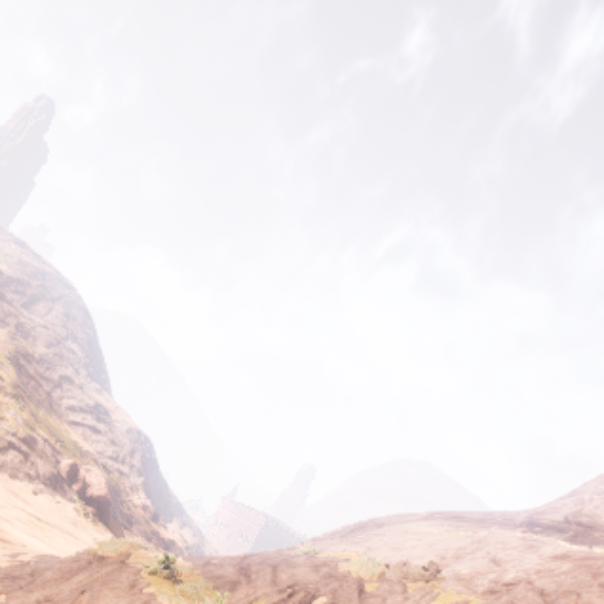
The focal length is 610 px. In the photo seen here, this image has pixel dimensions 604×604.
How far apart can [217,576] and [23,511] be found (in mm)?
18557

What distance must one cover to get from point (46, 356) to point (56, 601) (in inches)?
2198

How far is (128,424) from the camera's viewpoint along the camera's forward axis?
67.7 metres

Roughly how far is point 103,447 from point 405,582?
51764 millimetres

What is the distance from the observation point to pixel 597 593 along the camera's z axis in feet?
40.1

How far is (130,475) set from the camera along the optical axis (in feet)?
197

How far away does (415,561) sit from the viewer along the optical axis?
16.8 meters

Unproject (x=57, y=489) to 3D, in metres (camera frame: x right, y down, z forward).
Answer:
(-15.99, 12.31, 36.54)

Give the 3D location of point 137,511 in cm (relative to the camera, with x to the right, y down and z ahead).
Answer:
(-1571, 2003, 5423)

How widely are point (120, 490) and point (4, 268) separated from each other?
31.5 m

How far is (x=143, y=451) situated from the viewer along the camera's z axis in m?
67.7

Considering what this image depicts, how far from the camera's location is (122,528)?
149ft

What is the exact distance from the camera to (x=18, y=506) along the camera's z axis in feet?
90.8

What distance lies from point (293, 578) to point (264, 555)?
2.76 m

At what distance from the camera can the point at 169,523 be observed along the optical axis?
225ft

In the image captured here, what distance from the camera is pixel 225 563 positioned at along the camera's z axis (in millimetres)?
14590

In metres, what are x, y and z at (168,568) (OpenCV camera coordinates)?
(-2.66, 5.27, 11.26)

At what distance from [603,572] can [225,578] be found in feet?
24.6
